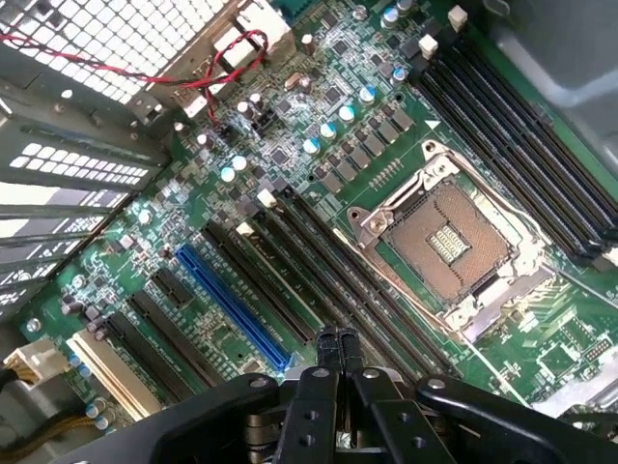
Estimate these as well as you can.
the spot at 145,354 camera depth (inches): 8.8
measured distance the spot at 111,321 to the spot at 254,426 (inches): 6.3
nearest to cam (the spot at 307,165|the spot at 254,426): spot at 254,426
estimated depth of the spot at 220,188 (inches): 8.7
distance from camera to the spot at 111,321 (inches): 8.7
the spot at 263,331 depth (from camera) (inches): 8.6
